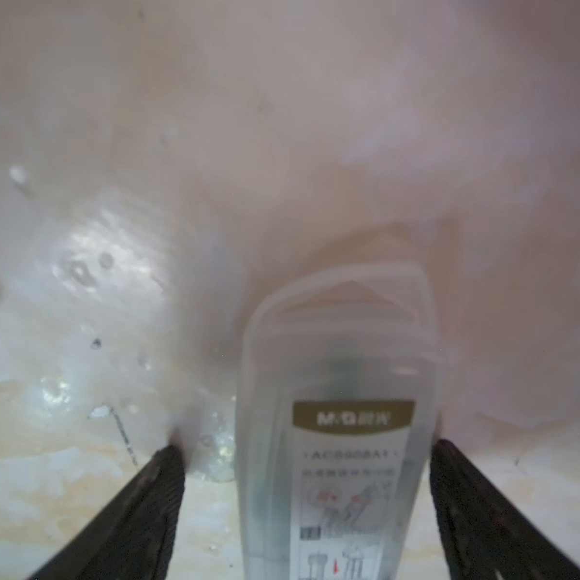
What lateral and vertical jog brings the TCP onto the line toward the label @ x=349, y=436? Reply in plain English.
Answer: Go 0.008 meters right and 0.028 meters up.
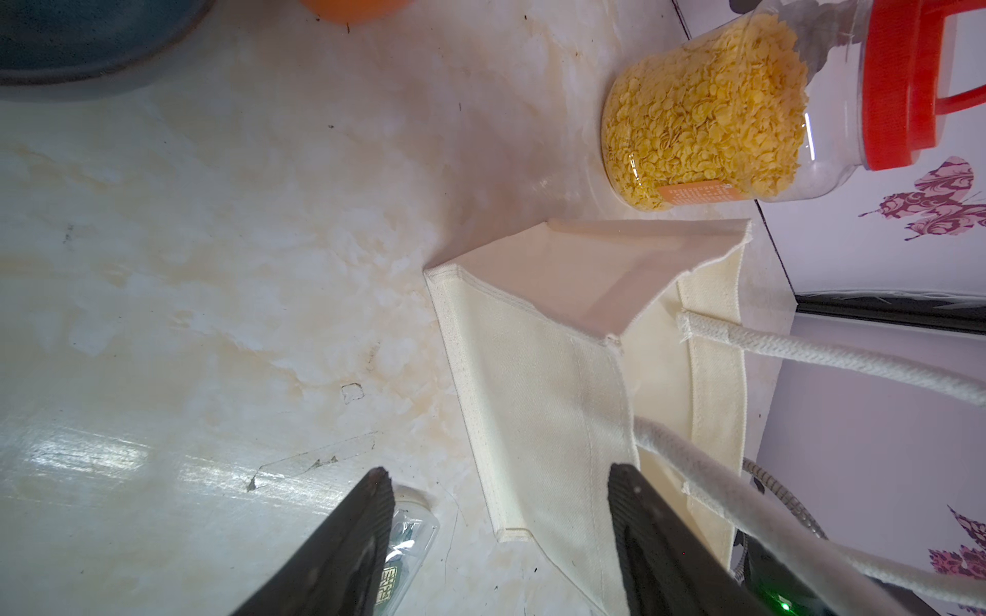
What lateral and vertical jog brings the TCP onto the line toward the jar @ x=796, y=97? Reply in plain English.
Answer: Go 0.198 meters right and 0.096 meters up.
